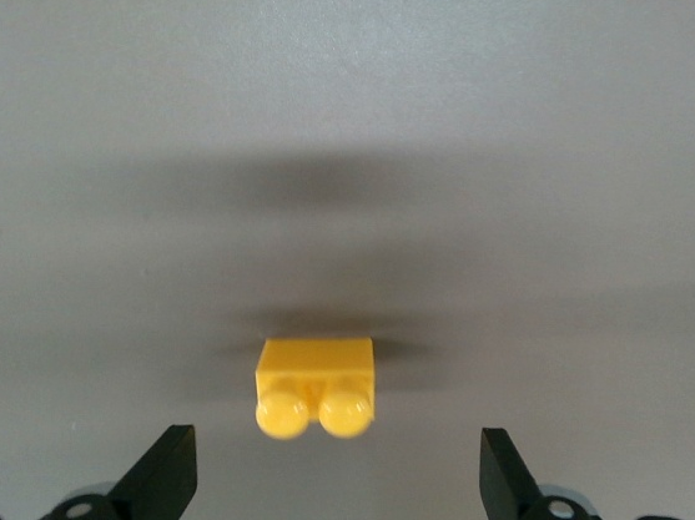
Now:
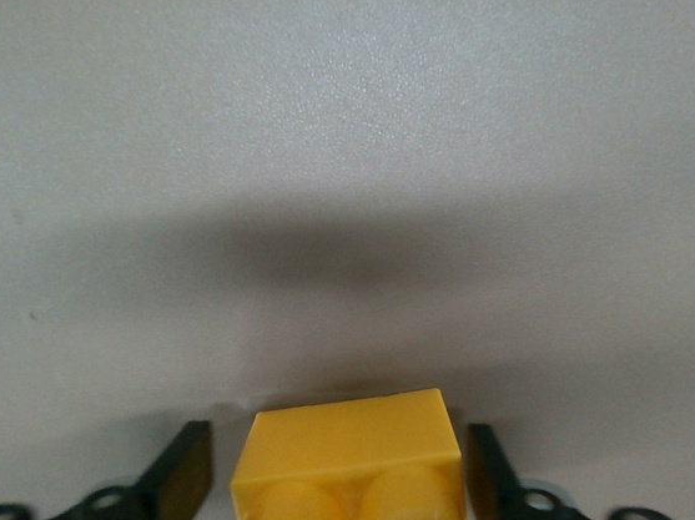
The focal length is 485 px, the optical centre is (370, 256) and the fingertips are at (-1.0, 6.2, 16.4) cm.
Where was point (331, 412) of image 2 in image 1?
[308, 344]
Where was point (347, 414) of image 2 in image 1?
[317, 346]
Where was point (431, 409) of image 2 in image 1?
[364, 347]
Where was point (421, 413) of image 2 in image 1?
[358, 349]
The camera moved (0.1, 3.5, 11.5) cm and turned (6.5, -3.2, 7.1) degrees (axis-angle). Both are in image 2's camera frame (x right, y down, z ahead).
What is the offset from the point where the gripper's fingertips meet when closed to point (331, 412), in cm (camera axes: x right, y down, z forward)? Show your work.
Match in image 1: (308, 344)
Lens distortion: small
With the camera's turn undone = (308, 344) rotated by (-6.5, 3.2, -7.1) degrees = (349, 407)
Parallax in x = 349 - 331 = 18 px
Pixels from centre = 349 - 370 = -21 px
Depth = (focal length * move right - pixels from centre * move ahead) / parallax = (485 * 0.1 - (-21) * 11.5) / 18 = (48.5 - (-241.5)) / 18 = 290 / 18 = 16.1 cm
Right of the camera = (x - centre x) * depth / focal length = (331 - 370) * 16.1 / 485 = -1.3 cm
Down from the camera = (y - centre y) * depth / focal length = (412 - 256) * 16.1 / 485 = 5.2 cm
From the fingertips = (right, down, depth) - fingertips = (-1.3, 5.2, 16.1) - (-1.0, 6.2, 16.4) = (-0.3, -1.0, -0.3) cm
Between the fingers? maybe
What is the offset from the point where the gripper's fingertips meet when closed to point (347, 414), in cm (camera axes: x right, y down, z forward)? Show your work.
Match in image 1: (317, 346)
Lens distortion: small, but the point shifts too little to triangulate reliably
Depth ~ 15.1 cm
Right of the camera = (x - centre x) * depth / focal length = (347 - 370) * 15.1 / 485 = -0.7 cm
Down from the camera = (y - centre y) * depth / focal length = (414 - 256) * 15.1 / 485 = 4.9 cm
From the fingertips = (right, down, depth) - fingertips = (-0.7, 4.9, 15.1) - (-1.0, 6.2, 16.4) = (0.3, -1.3, -1.3) cm
Between the fingers? maybe
